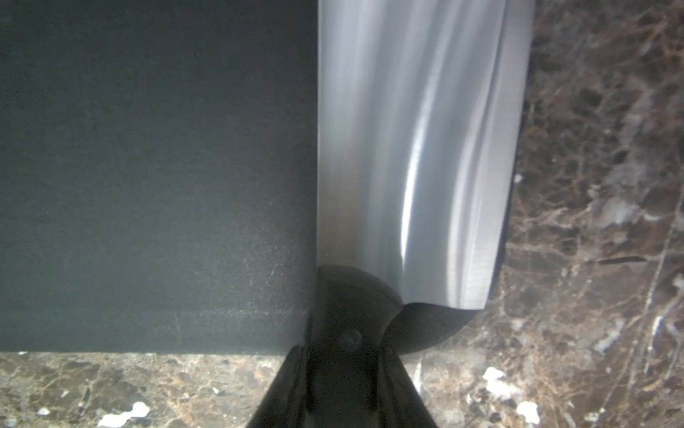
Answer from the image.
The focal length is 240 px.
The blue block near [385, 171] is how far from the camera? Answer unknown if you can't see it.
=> unknown
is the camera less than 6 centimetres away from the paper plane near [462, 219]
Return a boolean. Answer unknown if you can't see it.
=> unknown
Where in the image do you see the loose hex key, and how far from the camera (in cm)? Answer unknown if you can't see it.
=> unknown
